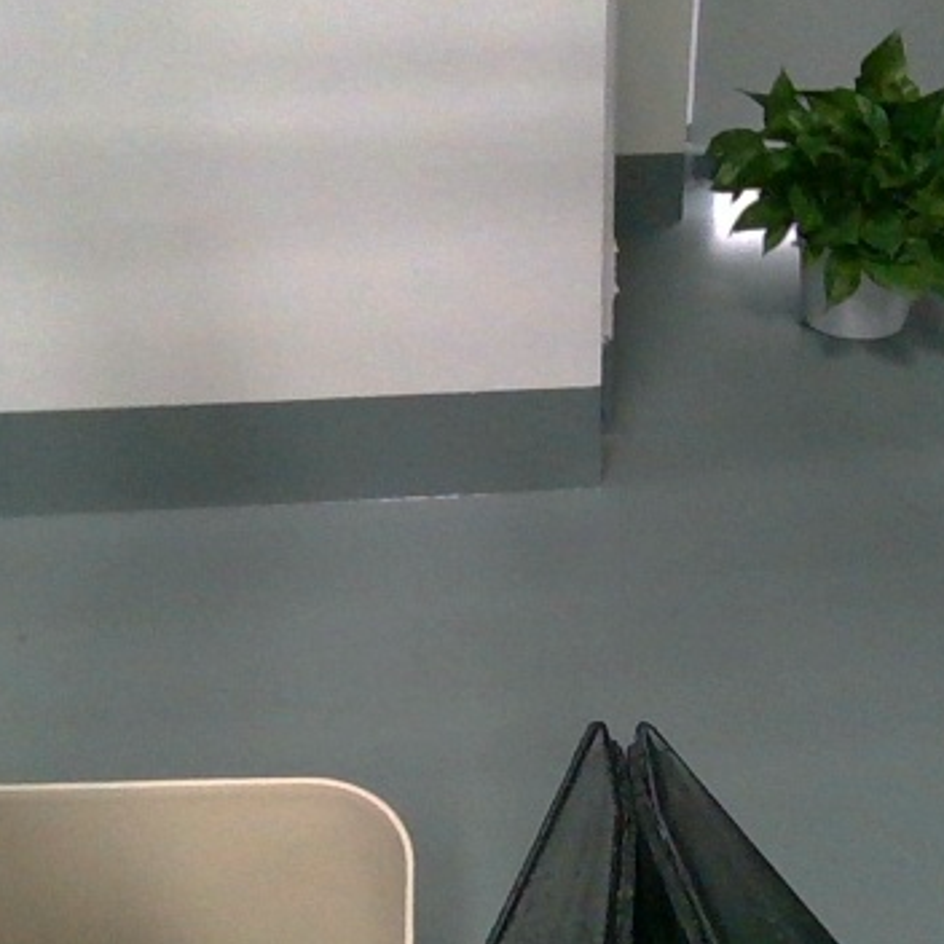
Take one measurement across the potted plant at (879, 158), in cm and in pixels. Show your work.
Actual size ≈ 25.7 cm
Edges: (804, 259), (930, 91)
Size in pixels = sqrt((930 - 804)^2 + (259 - 91)^2) = 210 px
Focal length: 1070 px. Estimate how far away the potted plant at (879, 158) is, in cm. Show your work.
Distance from the camera = focal length * actual size / size in pixels = 1070 * 25.7 / 210 = 130.9 cm
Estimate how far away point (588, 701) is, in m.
0.818
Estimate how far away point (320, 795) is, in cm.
43.1
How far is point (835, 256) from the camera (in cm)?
130.3
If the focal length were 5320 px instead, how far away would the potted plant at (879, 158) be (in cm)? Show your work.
Distance from the camera = focal length * actual size / size in pixels = 5320 * 25.7 / 210 = 651.1 cm
